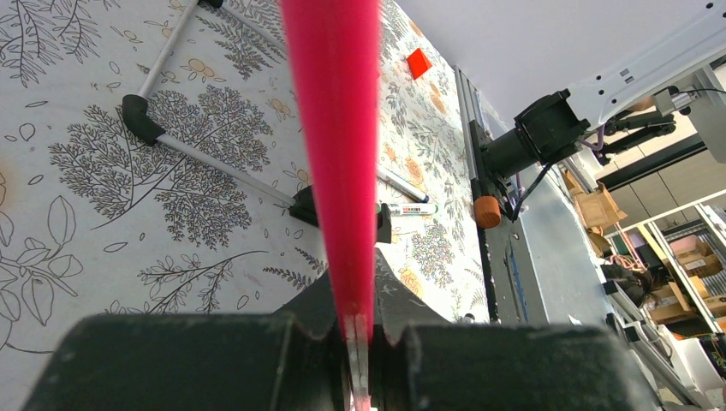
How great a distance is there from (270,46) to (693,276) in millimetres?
4326

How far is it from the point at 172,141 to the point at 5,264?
0.294ft

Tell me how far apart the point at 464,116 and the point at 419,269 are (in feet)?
1.378

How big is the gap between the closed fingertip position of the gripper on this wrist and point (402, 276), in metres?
0.142

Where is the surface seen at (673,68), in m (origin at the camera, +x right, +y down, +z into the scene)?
(0.345, -0.157, 0.406)

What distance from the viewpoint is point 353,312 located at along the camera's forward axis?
0.070 metres

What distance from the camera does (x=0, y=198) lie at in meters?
0.130

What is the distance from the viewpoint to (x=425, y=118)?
1.627 feet

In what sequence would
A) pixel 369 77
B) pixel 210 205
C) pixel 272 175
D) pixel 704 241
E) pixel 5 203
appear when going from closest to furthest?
pixel 369 77, pixel 5 203, pixel 210 205, pixel 272 175, pixel 704 241

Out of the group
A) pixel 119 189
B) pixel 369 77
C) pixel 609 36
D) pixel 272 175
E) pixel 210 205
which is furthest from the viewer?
pixel 609 36

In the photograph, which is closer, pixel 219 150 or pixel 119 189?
pixel 119 189

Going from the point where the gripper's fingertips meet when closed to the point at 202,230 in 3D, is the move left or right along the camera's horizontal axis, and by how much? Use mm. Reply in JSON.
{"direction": "left", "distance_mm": 78}

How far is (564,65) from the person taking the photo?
77.9cm

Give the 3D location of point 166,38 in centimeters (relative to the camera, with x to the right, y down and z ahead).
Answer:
(-12.1, -10.5, 22.3)

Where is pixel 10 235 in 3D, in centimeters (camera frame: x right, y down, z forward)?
(-12.3, 0.9, 12.7)

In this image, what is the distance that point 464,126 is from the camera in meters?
0.613

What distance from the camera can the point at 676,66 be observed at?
404 mm

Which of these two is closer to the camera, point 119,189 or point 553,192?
point 119,189

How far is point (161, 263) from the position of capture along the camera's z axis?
0.522 feet

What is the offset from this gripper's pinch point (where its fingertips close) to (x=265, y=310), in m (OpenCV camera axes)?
(-0.048, 0.032, 0.036)

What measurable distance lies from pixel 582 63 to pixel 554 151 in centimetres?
40.9

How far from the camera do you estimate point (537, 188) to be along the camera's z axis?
0.780m

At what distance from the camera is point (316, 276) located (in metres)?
0.222

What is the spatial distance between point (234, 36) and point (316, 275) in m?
0.189

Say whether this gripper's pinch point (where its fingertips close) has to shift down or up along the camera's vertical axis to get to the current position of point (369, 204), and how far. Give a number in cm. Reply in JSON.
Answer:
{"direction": "up", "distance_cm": 1.9}

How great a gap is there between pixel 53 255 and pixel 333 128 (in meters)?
0.142
